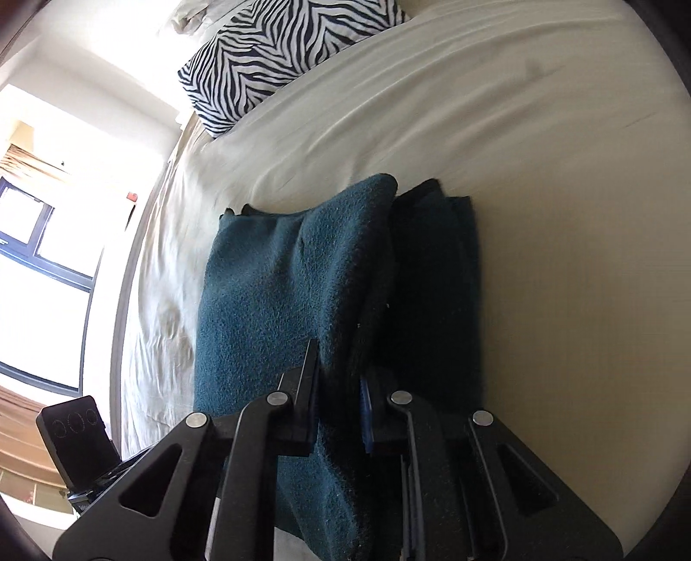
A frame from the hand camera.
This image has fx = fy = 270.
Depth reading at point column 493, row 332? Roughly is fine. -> 6 inches.
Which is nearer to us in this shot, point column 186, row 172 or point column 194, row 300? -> Point column 194, row 300.
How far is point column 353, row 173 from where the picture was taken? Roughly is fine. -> 11 inches.
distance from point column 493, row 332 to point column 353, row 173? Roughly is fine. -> 9 inches.
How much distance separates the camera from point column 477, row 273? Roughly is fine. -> 7 inches.
